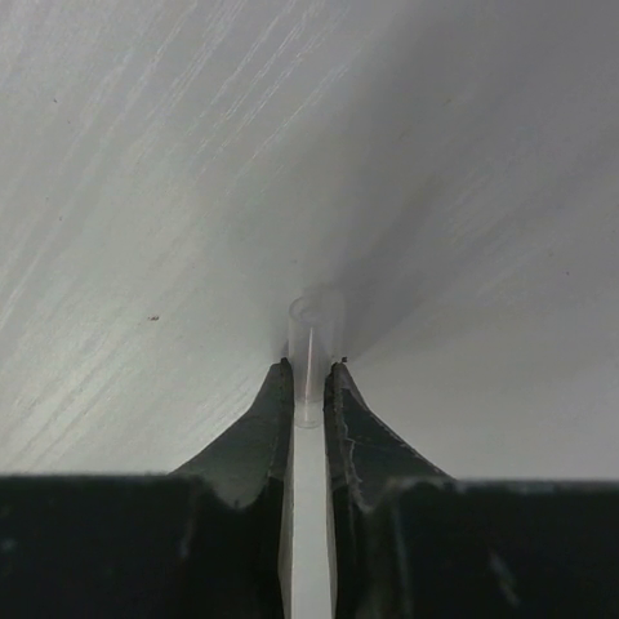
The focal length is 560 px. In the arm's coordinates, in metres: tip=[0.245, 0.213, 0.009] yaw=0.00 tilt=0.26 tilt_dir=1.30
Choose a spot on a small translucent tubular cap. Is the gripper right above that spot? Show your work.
Small translucent tubular cap: at (317, 308)
Going straight down, the gripper lands at: (309, 360)
Error right in the picture ~ 0.002 m
Error up in the picture ~ 0.019 m
Picture right, in the arm's axes = (cos(yaw), sin(yaw)) = (cos(0.00), sin(0.00)) = (1.000, 0.000)
Picture up, in the arm's axes = (-sin(yaw), cos(yaw)) = (0.000, 1.000)
Move = error right * picture right + error up * picture up = 0.002 * (1.000, 0.000) + 0.019 * (0.000, 1.000) = (0.002, 0.019) m
Goal = tip + move = (0.245, 0.213) + (0.002, 0.019) = (0.247, 0.232) m
Length of the move = sqrt(0.002**2 + 0.019**2) = 0.019 m
Lined up (within 0.02 m)? 0.019 < 0.02, so yes
